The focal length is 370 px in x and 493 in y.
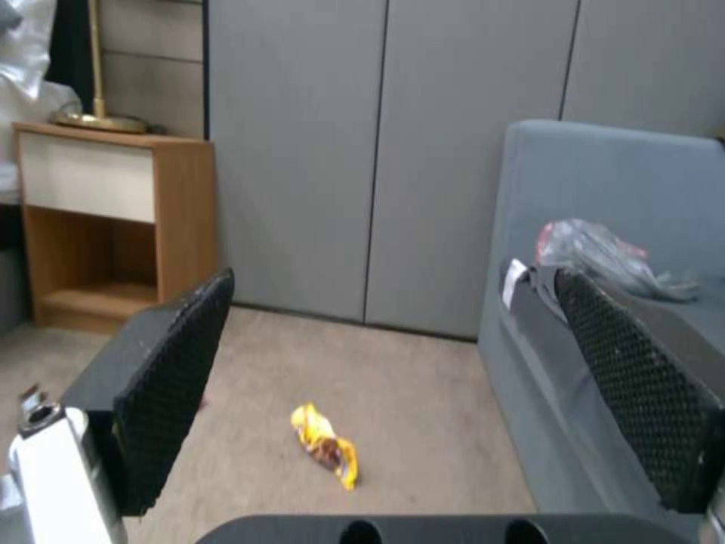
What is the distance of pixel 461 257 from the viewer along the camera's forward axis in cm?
132.2

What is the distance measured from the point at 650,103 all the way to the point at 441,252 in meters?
0.719

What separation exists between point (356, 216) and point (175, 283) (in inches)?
23.98

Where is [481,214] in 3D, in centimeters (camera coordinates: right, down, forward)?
(41.0, -14.6, 127.6)

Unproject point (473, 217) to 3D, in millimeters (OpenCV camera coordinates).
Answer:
(385, -138, 1280)

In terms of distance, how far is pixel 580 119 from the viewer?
1157 mm

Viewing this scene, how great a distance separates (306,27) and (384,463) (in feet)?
3.287

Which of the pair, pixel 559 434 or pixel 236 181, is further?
pixel 236 181

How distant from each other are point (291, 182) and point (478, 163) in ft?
2.124

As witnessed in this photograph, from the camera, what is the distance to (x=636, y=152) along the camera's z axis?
103.3cm

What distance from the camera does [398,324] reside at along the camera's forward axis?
1.413 metres

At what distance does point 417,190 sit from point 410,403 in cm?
55.4

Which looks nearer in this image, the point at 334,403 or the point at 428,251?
the point at 334,403

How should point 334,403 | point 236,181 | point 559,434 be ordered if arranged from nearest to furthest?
1. point 559,434
2. point 334,403
3. point 236,181

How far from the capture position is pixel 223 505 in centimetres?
66.0

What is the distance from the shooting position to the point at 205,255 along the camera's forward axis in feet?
4.210

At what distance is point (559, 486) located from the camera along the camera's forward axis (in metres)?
0.622

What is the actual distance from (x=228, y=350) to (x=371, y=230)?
0.571 meters

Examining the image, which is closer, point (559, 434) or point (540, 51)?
point (559, 434)

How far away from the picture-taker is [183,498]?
660mm

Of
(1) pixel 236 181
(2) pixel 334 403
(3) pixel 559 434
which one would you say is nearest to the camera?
(3) pixel 559 434

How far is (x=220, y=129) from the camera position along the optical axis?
1.271m

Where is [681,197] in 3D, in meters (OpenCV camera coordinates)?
(0.895, -0.153, 1.024)
